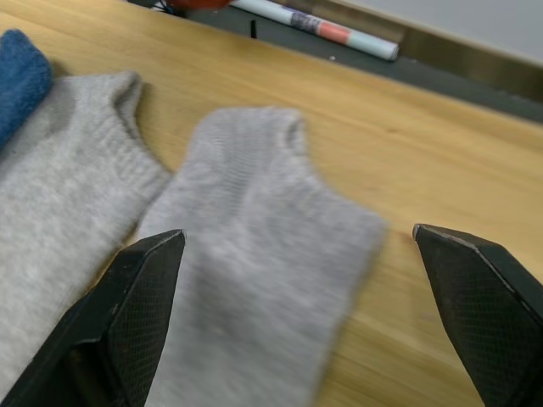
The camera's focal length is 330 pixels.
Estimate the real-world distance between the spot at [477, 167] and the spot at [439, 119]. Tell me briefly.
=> Somewhere around 0.9 inches.
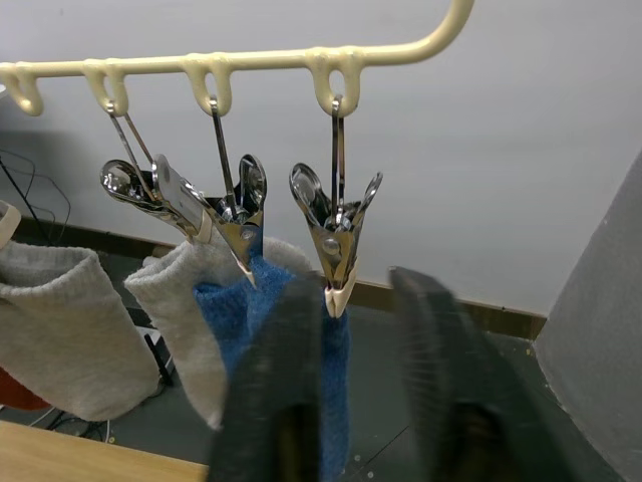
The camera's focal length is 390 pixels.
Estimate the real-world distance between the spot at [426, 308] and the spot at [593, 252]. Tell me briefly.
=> Somewhere around 35.3 inches.
